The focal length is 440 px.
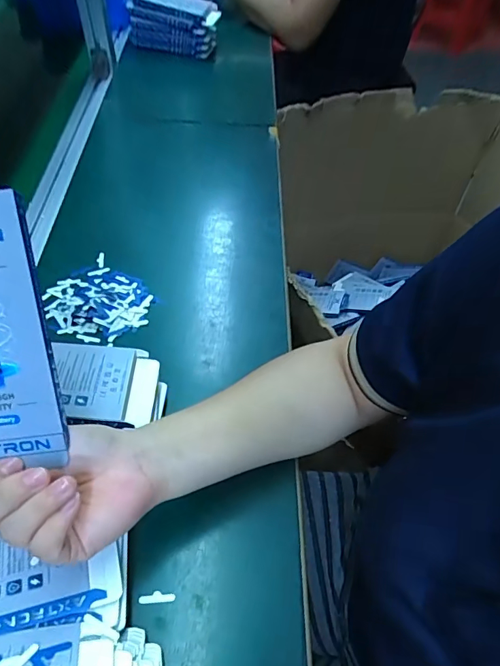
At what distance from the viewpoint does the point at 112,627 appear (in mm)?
249

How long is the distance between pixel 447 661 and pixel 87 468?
23.9cm

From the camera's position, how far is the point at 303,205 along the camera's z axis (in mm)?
1108

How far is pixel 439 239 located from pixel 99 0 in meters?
0.929

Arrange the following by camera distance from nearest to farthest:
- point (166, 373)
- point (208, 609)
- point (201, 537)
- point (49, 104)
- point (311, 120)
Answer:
point (208, 609) < point (201, 537) < point (166, 373) < point (311, 120) < point (49, 104)

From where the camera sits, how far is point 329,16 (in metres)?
1.107

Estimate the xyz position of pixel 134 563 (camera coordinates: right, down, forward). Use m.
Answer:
(-0.091, 0.182, 0.305)

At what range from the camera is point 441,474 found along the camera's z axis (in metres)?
0.238

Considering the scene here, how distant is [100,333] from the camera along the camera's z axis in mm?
470

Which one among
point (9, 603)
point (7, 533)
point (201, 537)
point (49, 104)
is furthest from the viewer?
point (49, 104)

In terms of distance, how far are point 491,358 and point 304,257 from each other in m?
1.054

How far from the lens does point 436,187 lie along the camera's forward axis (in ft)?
3.717

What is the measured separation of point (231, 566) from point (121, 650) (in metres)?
0.101

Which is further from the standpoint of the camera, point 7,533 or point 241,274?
point 241,274

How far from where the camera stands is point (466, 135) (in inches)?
40.91

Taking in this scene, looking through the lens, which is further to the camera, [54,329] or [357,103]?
[357,103]

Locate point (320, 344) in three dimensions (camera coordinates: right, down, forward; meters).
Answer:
(0.062, 0.018, 0.401)

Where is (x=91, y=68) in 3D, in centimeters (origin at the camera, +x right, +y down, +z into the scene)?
(-30.4, -47.3, 93.8)

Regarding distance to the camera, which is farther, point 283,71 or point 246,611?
point 283,71

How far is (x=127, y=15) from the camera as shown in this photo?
1005 millimetres

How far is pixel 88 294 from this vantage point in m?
0.493

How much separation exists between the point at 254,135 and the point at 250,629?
737 millimetres

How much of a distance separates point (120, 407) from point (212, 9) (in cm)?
89.4
